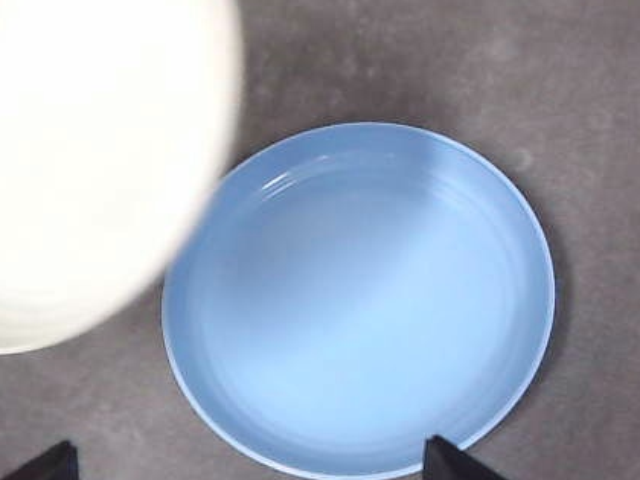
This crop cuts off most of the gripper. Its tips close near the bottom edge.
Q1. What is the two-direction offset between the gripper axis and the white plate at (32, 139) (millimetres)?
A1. 89 millimetres to the left, then 30 millimetres up

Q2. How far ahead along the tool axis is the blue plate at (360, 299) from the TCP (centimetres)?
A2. 24.1 centimetres

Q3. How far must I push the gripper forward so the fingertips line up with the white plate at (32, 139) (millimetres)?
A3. 181 millimetres

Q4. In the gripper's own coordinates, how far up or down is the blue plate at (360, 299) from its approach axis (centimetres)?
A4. 6.4 centimetres down

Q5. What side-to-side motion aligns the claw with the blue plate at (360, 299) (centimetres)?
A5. 5.9 centimetres to the right

